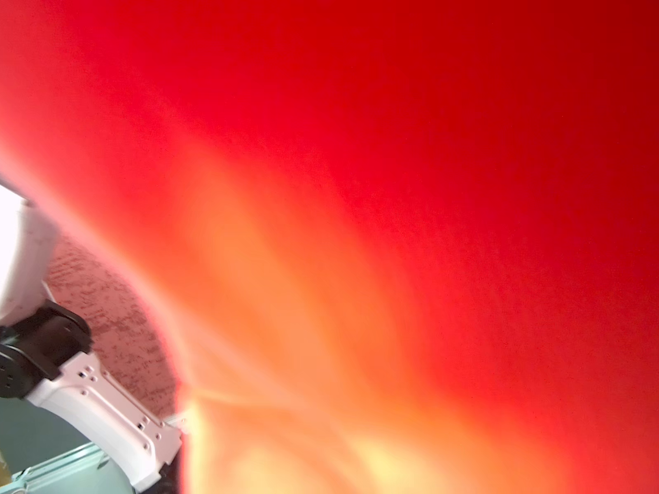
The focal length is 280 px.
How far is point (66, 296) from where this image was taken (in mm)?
640

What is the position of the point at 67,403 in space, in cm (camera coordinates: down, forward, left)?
(19.3, 38.3, 34.7)

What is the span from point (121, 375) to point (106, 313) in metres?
0.15

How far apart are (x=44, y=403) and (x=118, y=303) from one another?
320mm

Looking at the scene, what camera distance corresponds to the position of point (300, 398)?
9.3 centimetres

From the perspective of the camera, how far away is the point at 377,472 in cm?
6.6

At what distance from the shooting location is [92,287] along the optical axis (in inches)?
25.51

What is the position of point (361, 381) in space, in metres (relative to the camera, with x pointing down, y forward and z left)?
(0.038, 0.084, -0.010)

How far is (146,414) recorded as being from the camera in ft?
1.42

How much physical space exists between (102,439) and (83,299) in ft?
1.25

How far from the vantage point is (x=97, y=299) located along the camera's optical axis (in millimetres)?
656

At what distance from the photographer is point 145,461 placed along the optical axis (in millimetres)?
401

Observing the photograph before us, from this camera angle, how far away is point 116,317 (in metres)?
0.67

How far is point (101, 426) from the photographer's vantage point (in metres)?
0.39

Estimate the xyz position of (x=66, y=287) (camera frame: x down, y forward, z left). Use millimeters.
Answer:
(85, 636, 582)
